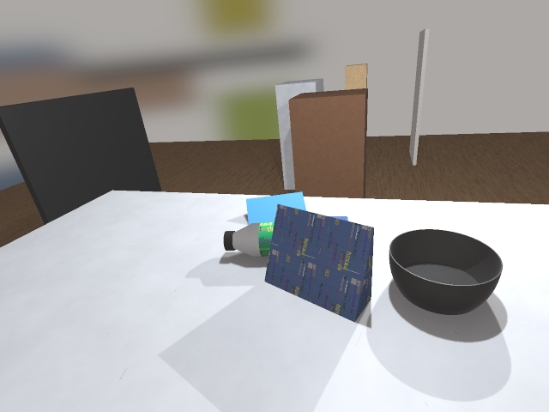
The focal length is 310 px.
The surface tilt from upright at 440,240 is 7 deg.
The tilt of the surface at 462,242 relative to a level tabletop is 86 deg.
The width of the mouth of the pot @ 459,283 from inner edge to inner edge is 4.4 inches.
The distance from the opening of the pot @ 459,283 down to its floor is 1.7 inches.
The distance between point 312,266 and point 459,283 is 6.9 inches.
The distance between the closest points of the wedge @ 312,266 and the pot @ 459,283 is 1.0 inches.
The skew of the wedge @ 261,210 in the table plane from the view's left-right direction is 6 deg.
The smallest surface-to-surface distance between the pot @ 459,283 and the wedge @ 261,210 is 7.8 inches.
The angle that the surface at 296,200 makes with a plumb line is 59 deg.
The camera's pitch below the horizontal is 25 deg.
